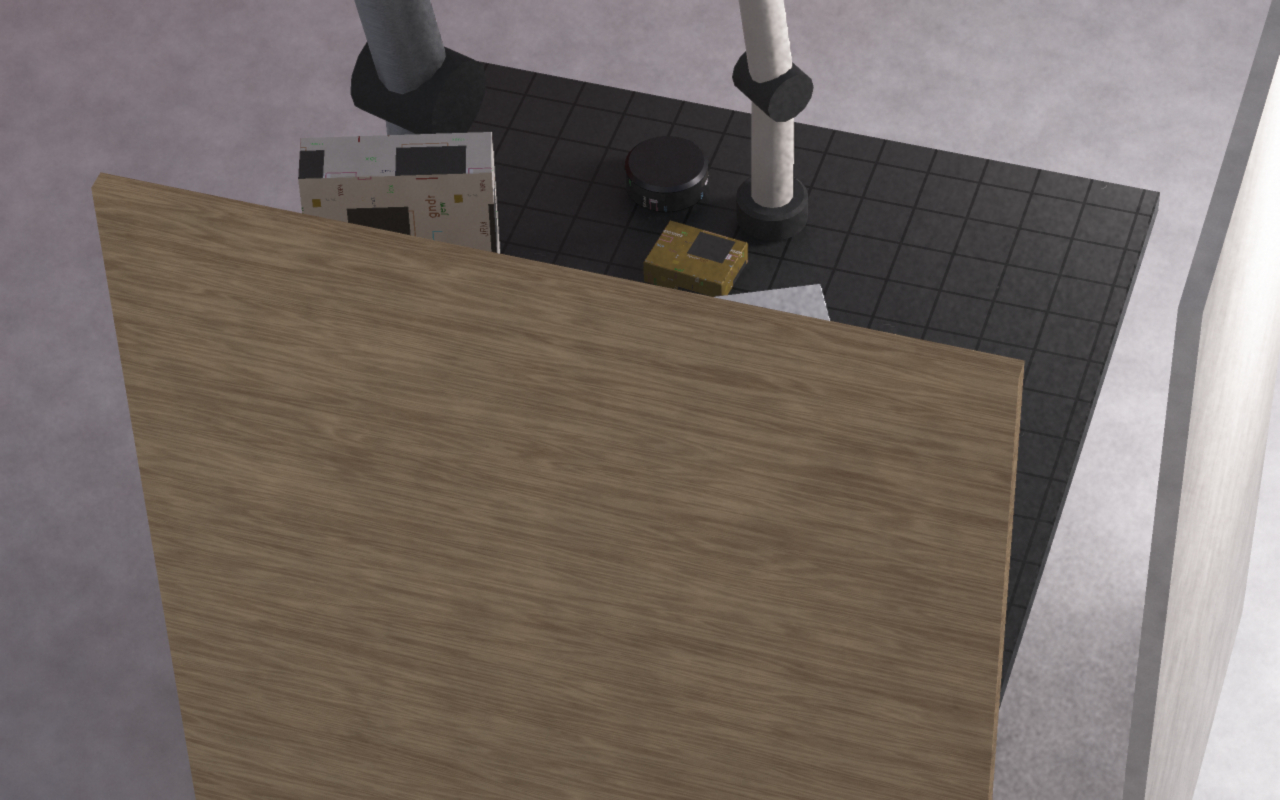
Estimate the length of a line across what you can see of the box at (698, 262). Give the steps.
Real span ≈ 9.1 cm
Opposite edges: (652, 249), (738, 274)
Apparent span = √((738 - 652)² + (274 - 249)²) = 90 px
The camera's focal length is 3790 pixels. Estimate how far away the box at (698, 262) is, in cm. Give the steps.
Depth = focal length · real span / apparent span = 3790 · 9.1 / 90 = 383.2 cm
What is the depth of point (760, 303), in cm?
368.4
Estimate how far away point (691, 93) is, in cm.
490.4
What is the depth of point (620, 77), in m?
4.929
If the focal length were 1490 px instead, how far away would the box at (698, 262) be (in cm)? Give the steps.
Depth = focal length · real span / apparent span = 1490 · 9.1 / 90 = 150.7 cm
